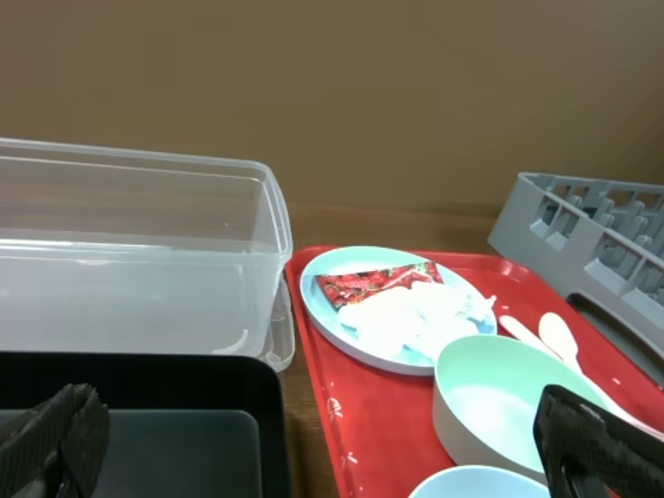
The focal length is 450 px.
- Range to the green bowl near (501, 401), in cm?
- 33.7 cm
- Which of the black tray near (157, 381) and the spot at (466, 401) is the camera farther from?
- the spot at (466, 401)
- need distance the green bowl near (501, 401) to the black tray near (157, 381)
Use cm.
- 24.6 cm
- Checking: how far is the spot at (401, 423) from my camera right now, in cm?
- 31.7 cm
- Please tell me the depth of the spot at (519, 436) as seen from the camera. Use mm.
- 316 mm
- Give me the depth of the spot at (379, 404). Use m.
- 0.328 m
